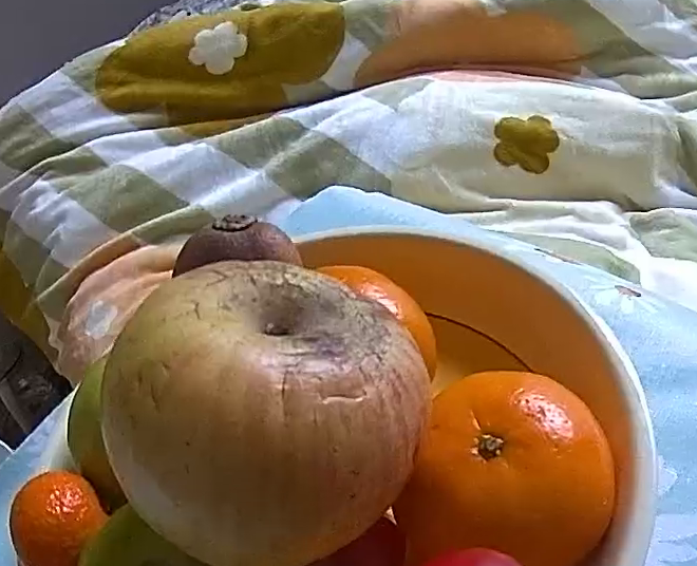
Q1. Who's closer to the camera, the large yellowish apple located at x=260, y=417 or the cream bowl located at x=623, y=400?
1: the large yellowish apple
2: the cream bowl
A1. 1

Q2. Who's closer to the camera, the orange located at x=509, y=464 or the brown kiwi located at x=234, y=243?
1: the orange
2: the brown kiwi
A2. 1

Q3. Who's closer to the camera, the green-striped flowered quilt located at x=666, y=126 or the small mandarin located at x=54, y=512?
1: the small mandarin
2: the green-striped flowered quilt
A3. 1

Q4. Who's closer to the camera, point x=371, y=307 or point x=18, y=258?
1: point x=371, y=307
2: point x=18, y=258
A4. 1

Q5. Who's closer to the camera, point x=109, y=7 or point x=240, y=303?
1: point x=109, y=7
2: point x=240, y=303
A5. 2

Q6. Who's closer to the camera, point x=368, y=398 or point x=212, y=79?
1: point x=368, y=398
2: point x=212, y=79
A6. 1

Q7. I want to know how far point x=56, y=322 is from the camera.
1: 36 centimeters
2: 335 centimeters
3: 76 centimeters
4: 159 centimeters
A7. 3

